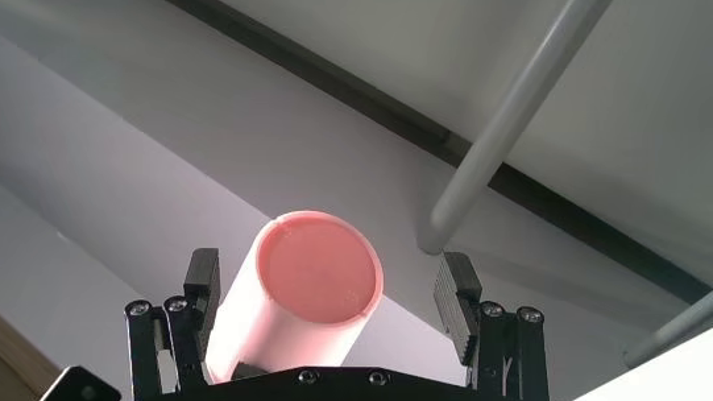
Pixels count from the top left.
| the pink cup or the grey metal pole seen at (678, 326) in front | pink cup |
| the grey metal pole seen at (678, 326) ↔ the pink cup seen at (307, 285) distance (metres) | 0.752 |
